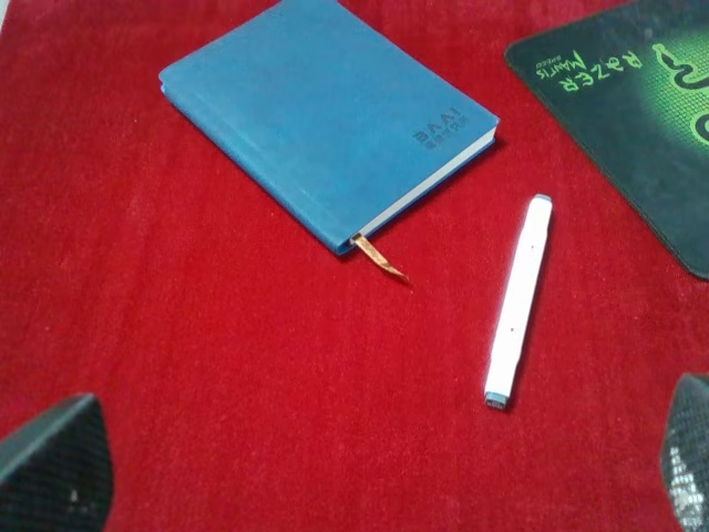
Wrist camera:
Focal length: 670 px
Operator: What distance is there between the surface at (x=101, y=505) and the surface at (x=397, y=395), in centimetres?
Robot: approx. 29.9 centimetres
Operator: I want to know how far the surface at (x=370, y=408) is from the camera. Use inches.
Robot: approx. 14.8 inches
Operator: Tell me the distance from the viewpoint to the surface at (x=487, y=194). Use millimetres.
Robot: approx. 458 millimetres
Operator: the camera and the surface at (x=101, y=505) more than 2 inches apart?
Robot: yes
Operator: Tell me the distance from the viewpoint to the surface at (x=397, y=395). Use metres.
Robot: approx. 0.381 metres
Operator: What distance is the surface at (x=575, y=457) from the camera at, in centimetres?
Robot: approx. 36.3 centimetres
